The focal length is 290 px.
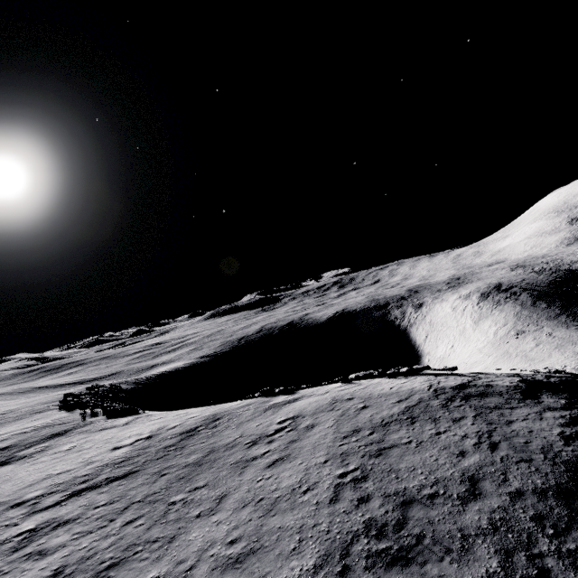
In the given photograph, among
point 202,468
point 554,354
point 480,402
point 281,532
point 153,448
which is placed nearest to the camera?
point 281,532

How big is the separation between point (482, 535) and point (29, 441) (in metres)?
31.3

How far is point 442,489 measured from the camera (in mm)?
8672

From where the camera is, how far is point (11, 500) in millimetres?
14039

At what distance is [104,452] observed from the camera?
17.2m

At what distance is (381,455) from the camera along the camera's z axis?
35.3ft

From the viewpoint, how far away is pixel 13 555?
10.0 meters

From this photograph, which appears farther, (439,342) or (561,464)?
(439,342)

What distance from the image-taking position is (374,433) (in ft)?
40.7

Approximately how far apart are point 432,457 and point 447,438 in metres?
1.40

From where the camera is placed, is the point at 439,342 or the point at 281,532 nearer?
the point at 281,532

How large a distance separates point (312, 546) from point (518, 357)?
180ft

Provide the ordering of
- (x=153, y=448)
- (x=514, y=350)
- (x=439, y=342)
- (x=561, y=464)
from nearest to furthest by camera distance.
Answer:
(x=561, y=464), (x=153, y=448), (x=514, y=350), (x=439, y=342)

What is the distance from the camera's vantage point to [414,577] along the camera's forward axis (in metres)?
6.39

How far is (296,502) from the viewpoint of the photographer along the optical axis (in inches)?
365

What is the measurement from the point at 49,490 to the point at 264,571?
13350 millimetres

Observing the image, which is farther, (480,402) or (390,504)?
(480,402)

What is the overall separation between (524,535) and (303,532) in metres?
5.42

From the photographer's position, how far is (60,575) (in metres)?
8.60

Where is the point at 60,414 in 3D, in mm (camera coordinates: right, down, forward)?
(-24843, 13725, 31484)

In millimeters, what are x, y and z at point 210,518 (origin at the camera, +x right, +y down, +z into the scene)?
(-2551, 7506, 9438)

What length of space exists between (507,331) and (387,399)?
183 ft

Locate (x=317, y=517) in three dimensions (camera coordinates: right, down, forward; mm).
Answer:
(837, 6713, 8508)
